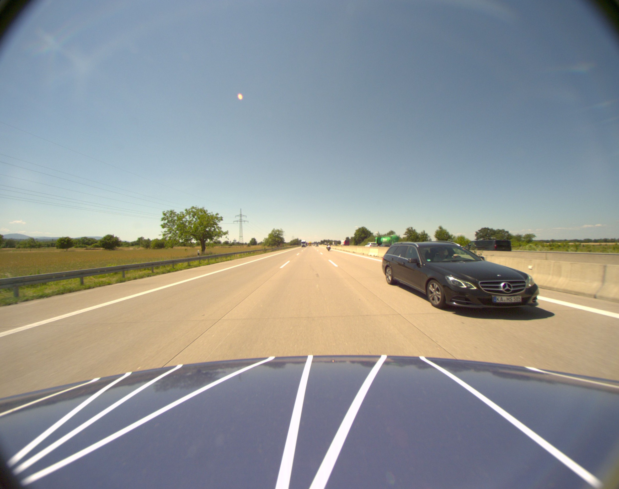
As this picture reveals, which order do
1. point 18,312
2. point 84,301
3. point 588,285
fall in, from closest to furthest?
1. point 588,285
2. point 18,312
3. point 84,301

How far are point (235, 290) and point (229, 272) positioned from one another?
5970 mm

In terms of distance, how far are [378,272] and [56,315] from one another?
986cm

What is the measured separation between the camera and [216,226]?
35.5 m

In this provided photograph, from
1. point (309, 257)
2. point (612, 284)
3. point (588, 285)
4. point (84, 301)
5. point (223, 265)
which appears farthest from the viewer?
point (309, 257)

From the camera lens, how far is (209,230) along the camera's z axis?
35.4m

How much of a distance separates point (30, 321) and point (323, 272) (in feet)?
34.3

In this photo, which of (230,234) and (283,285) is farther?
(230,234)

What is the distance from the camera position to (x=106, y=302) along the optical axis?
271 inches

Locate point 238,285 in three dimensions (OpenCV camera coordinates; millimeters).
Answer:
(-3021, 1624, 9081)

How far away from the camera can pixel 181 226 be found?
33.2 meters

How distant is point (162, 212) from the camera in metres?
34.3

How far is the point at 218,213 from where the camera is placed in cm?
3480

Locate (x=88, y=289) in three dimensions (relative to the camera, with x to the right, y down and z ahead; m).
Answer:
(-8.95, 1.70, 8.76)

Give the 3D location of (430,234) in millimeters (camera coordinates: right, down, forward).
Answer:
(35160, -3568, 63815)

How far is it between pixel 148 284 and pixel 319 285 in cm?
799

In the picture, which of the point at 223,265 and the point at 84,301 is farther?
the point at 223,265

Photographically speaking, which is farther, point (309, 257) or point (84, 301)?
point (309, 257)

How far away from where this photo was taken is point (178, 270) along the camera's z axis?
14767 mm

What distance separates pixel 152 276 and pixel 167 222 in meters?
26.1

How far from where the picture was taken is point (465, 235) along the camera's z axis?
44.6 m

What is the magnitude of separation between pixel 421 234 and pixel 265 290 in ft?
216

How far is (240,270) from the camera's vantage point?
14799mm
